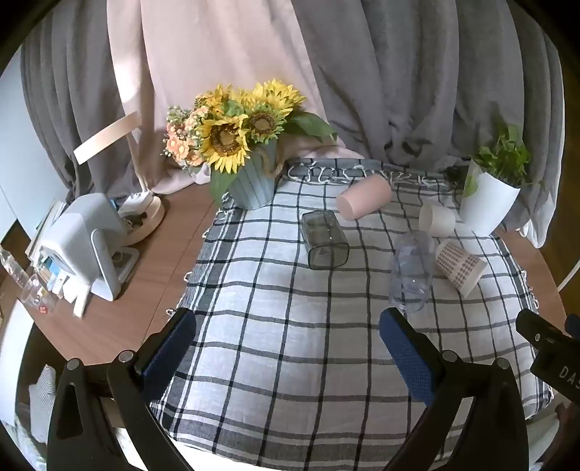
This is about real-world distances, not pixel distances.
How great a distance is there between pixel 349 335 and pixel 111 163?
875 millimetres

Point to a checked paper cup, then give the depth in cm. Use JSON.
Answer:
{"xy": [459, 265], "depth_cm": 28.0}

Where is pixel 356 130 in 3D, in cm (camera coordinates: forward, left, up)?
(51.0, -18.1, 30.4)

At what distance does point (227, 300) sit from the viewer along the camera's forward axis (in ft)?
1.121

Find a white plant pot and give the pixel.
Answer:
[488, 203]

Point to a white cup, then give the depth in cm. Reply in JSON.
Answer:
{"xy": [437, 218], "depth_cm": 35.3}

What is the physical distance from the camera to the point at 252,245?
42.0cm

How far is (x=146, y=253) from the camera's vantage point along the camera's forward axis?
444 millimetres

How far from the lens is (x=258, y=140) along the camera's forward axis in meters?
0.304

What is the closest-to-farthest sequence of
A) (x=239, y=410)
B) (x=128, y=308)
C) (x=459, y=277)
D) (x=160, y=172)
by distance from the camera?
(x=239, y=410)
(x=459, y=277)
(x=128, y=308)
(x=160, y=172)

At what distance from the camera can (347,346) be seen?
0.275 metres

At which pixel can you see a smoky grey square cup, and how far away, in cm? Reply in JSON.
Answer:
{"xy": [323, 239], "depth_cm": 41.2}

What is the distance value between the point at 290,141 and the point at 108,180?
26.07 inches

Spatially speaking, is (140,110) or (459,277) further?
(140,110)

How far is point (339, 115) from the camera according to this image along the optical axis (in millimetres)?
498

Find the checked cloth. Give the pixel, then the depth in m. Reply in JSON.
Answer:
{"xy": [290, 344], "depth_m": 0.286}

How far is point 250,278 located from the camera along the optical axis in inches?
14.36

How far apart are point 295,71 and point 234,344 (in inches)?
21.11

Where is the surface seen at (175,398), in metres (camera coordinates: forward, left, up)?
(0.230, 0.157, -0.214)

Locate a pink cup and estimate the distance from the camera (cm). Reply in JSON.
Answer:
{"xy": [364, 201], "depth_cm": 41.4}

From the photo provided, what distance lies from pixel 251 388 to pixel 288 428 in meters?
0.073

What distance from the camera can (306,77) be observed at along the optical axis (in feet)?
1.368

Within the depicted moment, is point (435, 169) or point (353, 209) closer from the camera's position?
point (353, 209)
